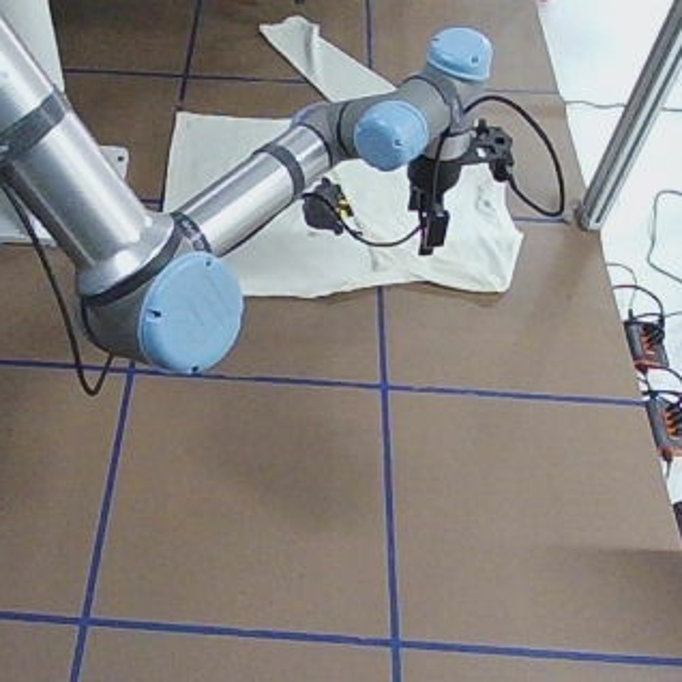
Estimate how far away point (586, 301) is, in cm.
133.8
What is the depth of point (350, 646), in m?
1.004
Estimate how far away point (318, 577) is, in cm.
105.3
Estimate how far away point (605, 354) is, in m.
1.266
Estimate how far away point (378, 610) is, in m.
1.030
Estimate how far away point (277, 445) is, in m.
1.172
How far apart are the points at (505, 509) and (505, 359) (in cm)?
27.1
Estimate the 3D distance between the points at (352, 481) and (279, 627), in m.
0.240
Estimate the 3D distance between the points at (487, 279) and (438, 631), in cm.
63.1
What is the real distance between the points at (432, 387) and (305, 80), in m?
0.830
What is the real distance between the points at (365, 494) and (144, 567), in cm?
32.5
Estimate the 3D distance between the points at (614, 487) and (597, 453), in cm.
5.8
